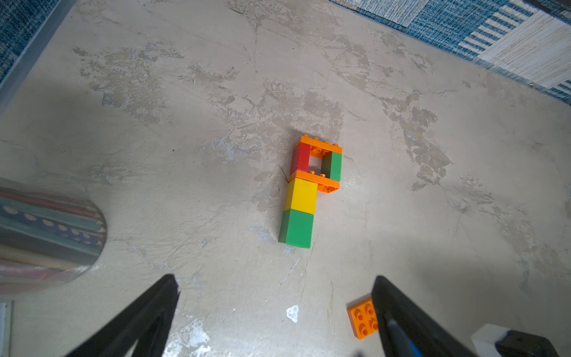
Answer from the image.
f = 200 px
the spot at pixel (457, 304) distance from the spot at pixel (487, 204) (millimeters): 187
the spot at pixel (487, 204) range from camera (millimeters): 365
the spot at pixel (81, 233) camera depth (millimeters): 184
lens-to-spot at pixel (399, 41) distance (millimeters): 439
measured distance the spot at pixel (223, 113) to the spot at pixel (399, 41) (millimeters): 424
